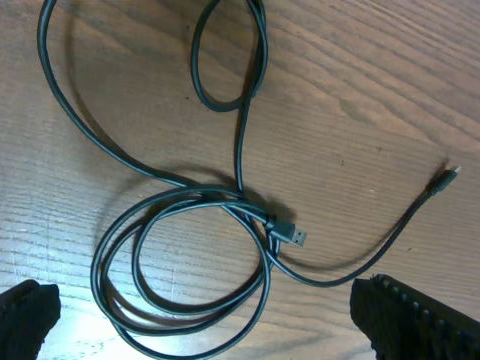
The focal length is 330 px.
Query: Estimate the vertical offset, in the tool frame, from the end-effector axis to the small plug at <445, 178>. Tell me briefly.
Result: The gripper should go 5.2 centimetres down.
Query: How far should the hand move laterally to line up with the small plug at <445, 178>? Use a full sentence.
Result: The sideways correction needed to align the end effector with the small plug at <445, 178> is 21.5 centimetres right.
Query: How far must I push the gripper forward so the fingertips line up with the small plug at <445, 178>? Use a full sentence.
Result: In the gripper's forward direction, the gap from the tips to the small plug at <445, 178> measures 18.9 centimetres.
